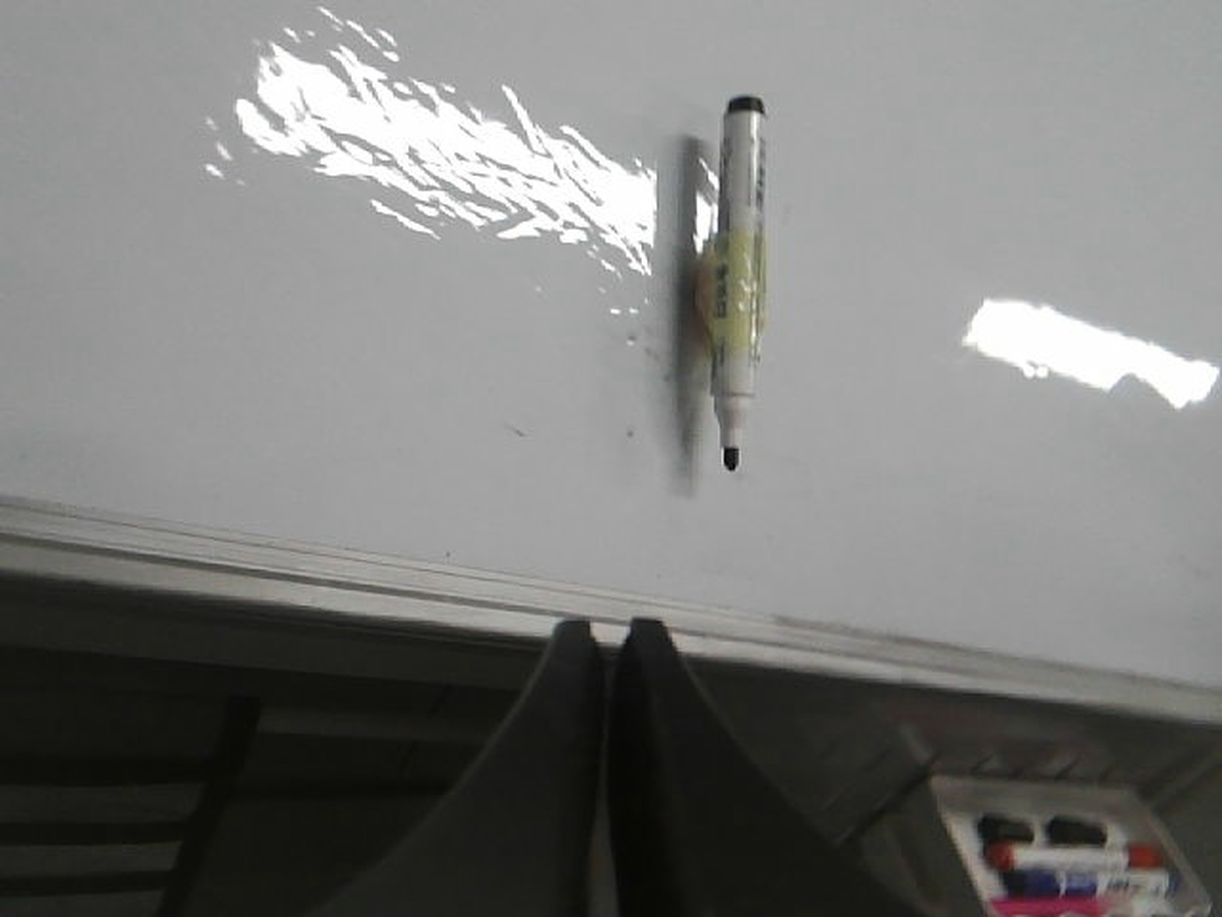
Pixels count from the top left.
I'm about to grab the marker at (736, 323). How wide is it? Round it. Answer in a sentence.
The marker at (736, 323) is roughly 2 cm across.

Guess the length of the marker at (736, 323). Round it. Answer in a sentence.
In real life, the marker at (736, 323) is about 13 cm long.

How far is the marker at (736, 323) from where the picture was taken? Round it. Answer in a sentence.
The camera's distance to the marker at (736, 323) comes out to 31 cm.

